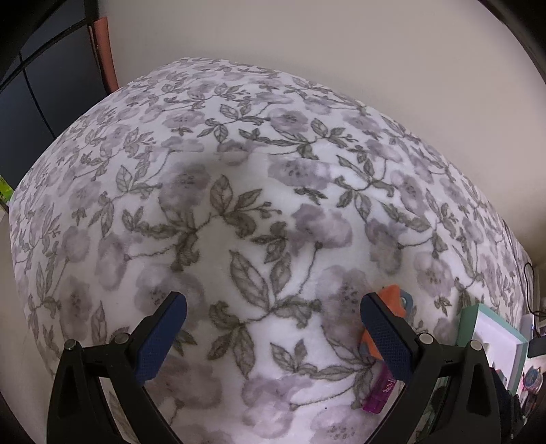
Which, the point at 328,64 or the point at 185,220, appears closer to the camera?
the point at 185,220

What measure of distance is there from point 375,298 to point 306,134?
0.822 feet

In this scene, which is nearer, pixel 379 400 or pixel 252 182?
pixel 379 400

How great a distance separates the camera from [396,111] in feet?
1.071

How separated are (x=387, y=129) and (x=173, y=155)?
0.364 metres

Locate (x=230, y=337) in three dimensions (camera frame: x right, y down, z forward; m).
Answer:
(-0.034, 0.084, 0.156)

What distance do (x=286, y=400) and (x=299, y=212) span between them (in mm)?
180

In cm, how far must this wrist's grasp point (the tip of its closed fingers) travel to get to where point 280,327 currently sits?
5.4

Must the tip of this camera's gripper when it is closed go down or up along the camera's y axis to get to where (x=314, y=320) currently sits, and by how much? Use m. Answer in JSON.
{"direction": "down", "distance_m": 0.039}

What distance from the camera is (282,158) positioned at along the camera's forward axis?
235 mm

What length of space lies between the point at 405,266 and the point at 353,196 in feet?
0.330

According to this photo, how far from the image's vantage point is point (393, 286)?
16.7cm

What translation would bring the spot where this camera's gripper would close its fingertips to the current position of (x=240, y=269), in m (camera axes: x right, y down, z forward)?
(-0.028, -0.004, 0.052)

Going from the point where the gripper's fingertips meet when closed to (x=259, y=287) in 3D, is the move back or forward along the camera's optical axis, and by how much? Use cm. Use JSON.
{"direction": "forward", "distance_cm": 4.6}

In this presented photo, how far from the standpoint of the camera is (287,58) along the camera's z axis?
1.199ft

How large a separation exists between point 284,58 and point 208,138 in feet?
1.092

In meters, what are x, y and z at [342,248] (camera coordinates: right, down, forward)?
(0.070, 0.014, 0.200)

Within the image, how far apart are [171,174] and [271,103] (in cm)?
21.1

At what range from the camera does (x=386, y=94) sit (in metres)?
0.314

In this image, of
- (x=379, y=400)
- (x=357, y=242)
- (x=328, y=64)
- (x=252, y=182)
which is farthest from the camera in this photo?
(x=328, y=64)

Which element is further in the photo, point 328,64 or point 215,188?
point 328,64

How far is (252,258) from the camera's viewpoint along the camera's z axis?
188 millimetres

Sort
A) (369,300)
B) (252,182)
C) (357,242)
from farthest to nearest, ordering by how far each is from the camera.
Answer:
(252,182)
(357,242)
(369,300)

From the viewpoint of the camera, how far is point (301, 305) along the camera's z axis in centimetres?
17.3

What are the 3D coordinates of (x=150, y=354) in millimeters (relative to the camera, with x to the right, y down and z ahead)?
(-50, 49, 65)

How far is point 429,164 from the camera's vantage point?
11.20 inches

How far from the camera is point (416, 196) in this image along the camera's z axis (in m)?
0.244
